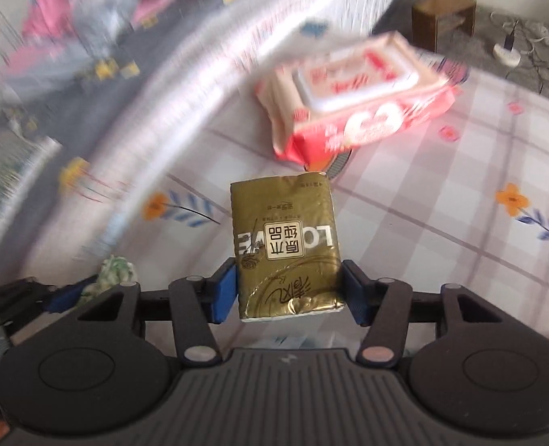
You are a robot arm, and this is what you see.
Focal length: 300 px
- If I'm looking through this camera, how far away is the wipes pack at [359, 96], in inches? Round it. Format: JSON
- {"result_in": 10}
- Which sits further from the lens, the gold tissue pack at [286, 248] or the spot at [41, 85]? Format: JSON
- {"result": "spot at [41, 85]"}
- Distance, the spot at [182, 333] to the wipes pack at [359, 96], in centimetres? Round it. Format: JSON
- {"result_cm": 25}
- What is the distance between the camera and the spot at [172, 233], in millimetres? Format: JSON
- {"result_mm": 309}
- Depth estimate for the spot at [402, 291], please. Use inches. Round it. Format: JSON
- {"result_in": 3}
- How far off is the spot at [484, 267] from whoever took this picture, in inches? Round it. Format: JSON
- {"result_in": 8}
